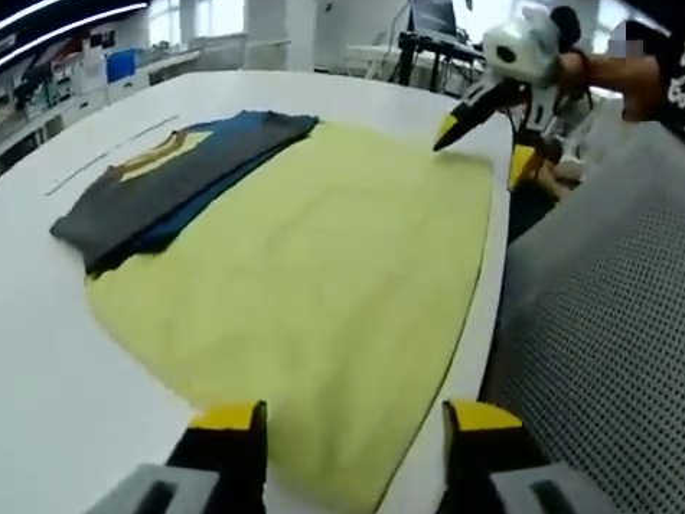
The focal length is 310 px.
Answer this for the image: the point at (198, 276) closer to the camera than the point at (365, 513)?
no
Answer this for the image: the point at (97, 210) closer to the camera than the point at (127, 158)?
yes
Answer this for the image: the point at (368, 327) closer to the camera than the point at (418, 399)?
no
Give the 3D distance separating the point at (418, 399) and the point at (338, 62).
A string stretched from the point at (418, 399) to the point at (338, 62) would measure 542.2 centimetres.
I want to know how far the point at (338, 62) is from the camera.
The point at (338, 62) is at a depth of 439.0 centimetres.
How far is the point at (365, 513) to the point at (198, 276)?
From the point at (365, 513) to the point at (198, 276) it is 17.3 centimetres.
need distance the point at (97, 210) to the point at (368, 327)
A straight line from the point at (97, 210) to the point at (368, 327) would be 30.2 centimetres long.
